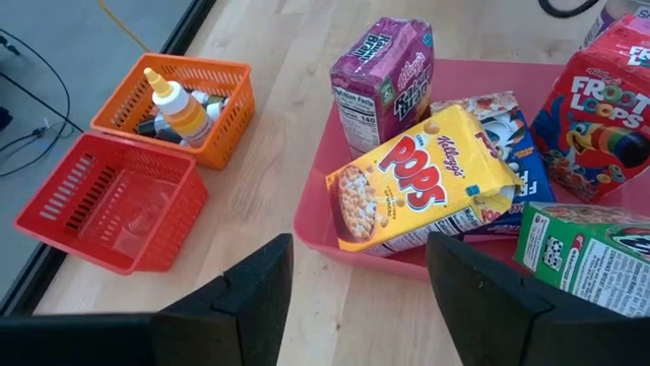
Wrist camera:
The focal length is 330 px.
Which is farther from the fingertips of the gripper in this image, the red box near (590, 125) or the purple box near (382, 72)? red box
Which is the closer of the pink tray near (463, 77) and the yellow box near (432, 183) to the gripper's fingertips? yellow box
